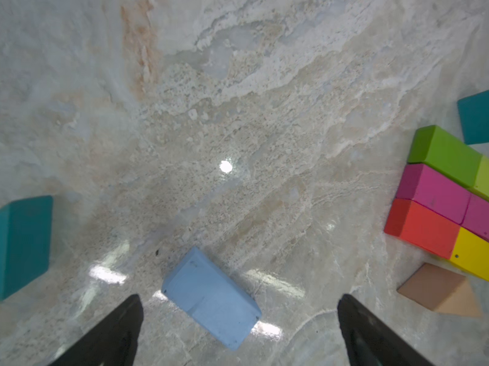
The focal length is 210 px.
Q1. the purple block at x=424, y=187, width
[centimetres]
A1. Somewhere near 2.9 cm.

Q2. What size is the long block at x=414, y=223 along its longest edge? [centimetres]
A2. 6.3 cm end to end.

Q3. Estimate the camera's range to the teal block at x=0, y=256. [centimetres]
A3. 8.8 cm or so.

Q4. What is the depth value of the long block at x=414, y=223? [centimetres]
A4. About 16.2 cm.

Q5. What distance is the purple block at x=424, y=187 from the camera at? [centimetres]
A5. Somewhere near 16.3 cm.

